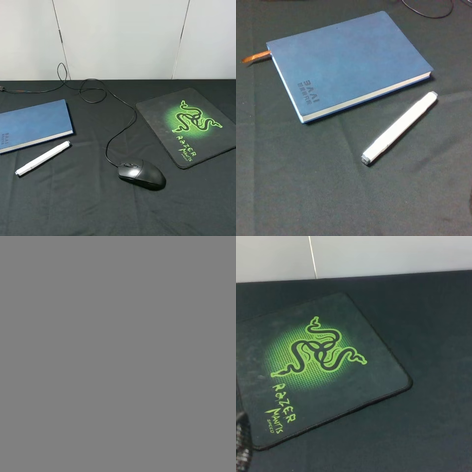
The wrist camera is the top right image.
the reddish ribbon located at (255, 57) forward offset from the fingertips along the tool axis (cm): 35.1
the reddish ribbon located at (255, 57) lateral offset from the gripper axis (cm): left 12.3
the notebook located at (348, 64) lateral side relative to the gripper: right
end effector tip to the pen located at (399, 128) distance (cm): 28.2
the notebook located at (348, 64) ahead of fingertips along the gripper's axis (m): 0.332
